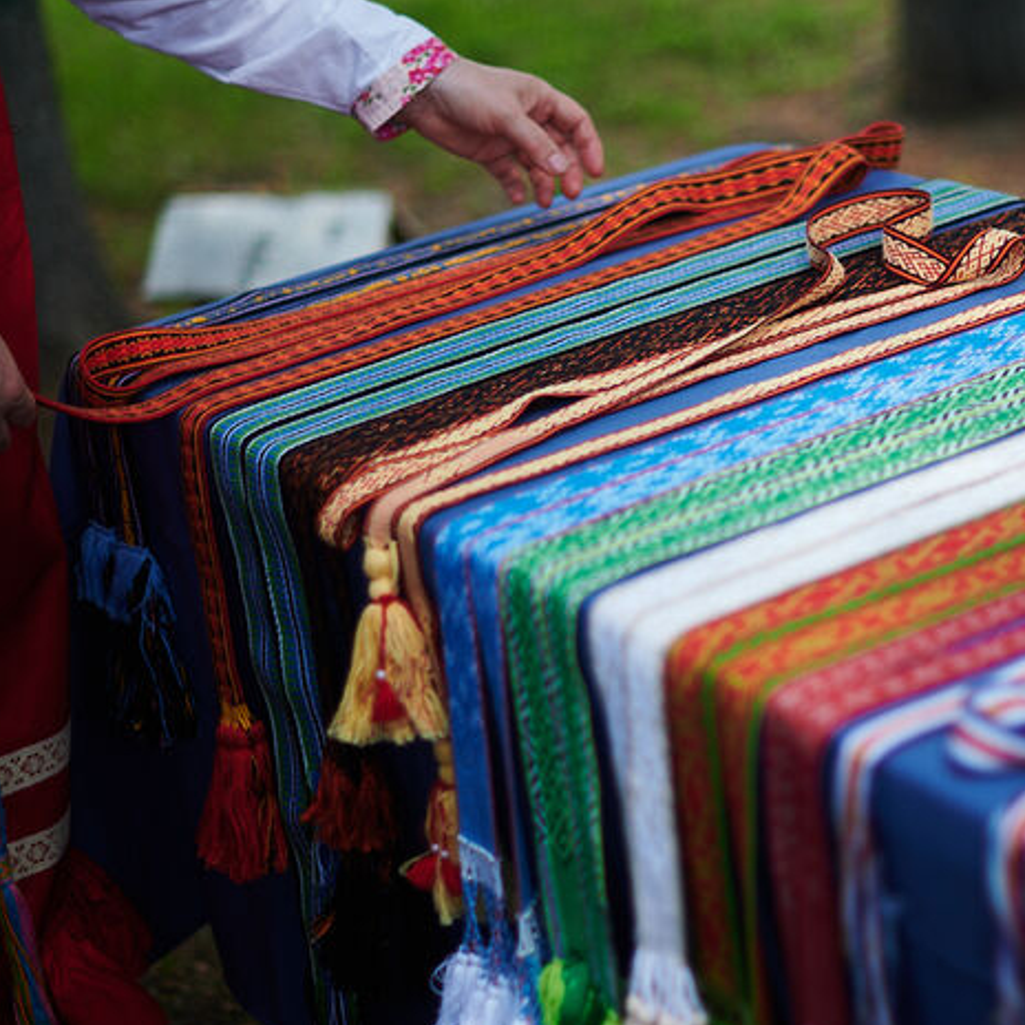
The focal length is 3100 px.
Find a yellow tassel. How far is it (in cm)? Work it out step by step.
Location: (389, 668)
Edge pixels: (381, 542), (394, 743)
Size in pixels = √((394 - 381)² + (743 - 542)²) = 201 px
True size ≈ 11.6 cm
Depth = focal length × true size / size in pixels = 3100 × 11.6 / 201 = 178.9 cm
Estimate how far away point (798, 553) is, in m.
1.70
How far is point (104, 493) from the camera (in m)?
2.11
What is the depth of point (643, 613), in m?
1.65
